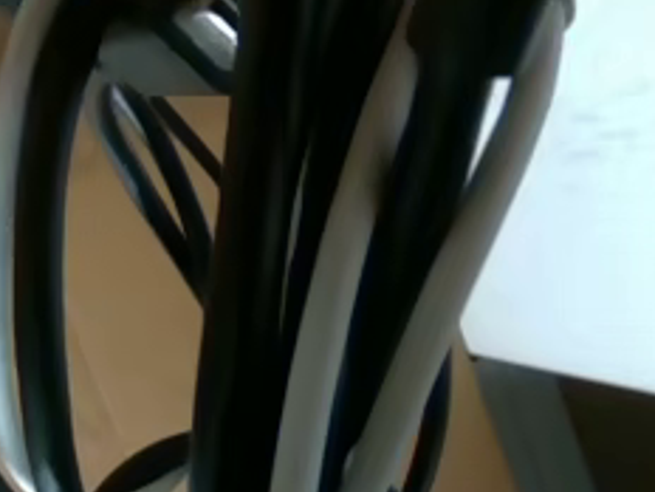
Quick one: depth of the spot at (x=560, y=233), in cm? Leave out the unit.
80.6
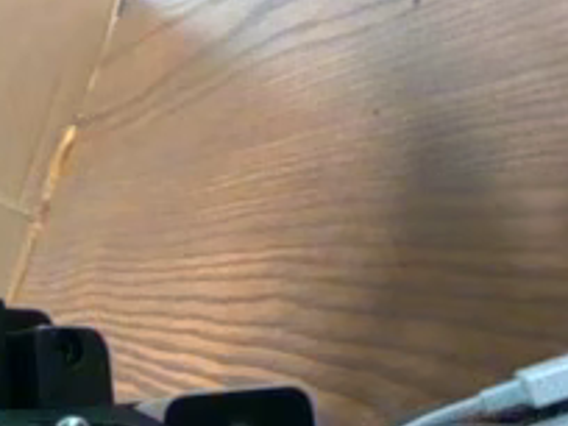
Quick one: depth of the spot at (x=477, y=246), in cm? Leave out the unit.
31.8
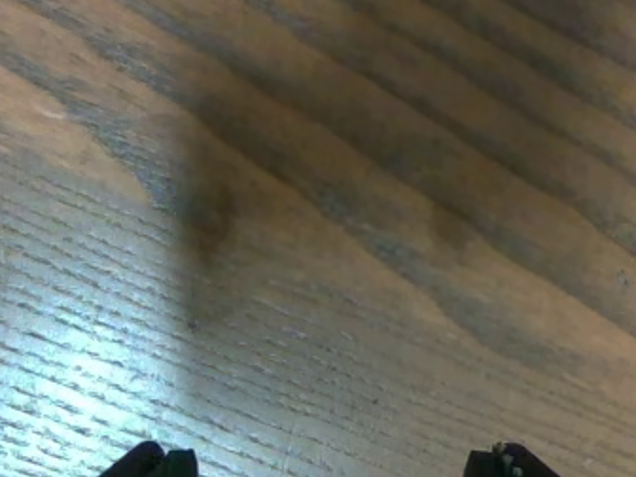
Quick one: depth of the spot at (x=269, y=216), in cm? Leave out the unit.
13.1
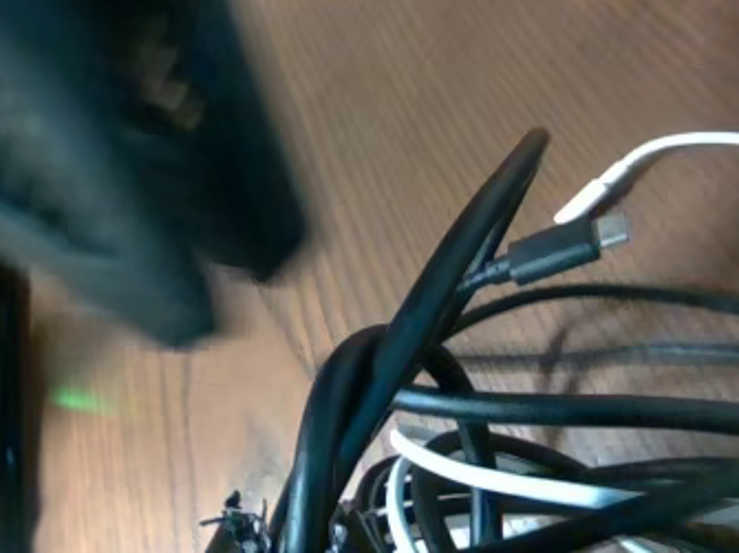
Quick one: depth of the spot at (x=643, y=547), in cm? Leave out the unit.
19.1
